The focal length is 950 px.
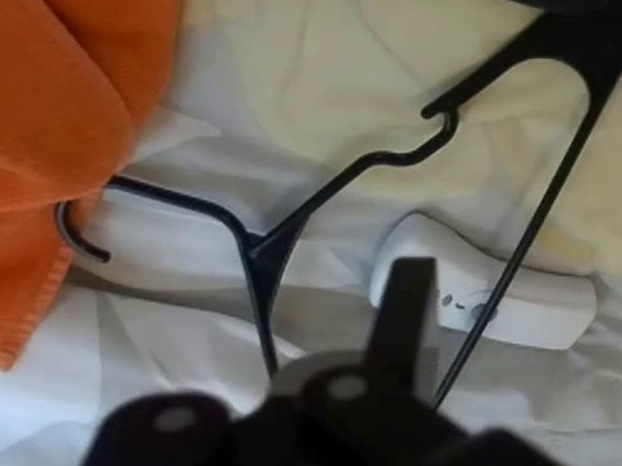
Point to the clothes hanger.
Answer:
[268,255]

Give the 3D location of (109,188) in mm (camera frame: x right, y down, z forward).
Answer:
(-99, -23, 513)

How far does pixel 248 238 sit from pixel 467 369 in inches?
6.07

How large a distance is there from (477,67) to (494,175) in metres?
0.066

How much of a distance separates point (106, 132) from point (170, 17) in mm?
58

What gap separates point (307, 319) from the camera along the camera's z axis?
1.858ft

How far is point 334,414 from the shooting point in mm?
112

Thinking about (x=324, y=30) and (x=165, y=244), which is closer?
(x=324, y=30)

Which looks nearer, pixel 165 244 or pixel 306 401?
pixel 306 401

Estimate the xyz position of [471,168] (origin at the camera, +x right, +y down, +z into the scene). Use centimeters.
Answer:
(8.2, -3.3, 48.4)

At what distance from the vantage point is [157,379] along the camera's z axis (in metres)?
0.553

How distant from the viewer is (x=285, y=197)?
1.679ft

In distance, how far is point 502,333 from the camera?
54.2cm

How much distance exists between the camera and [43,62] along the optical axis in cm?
41.5

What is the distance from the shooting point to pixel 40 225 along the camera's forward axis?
50.8 cm

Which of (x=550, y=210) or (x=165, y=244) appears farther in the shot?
(x=165, y=244)

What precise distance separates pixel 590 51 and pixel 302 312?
0.772ft

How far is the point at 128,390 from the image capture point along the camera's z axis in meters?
0.555
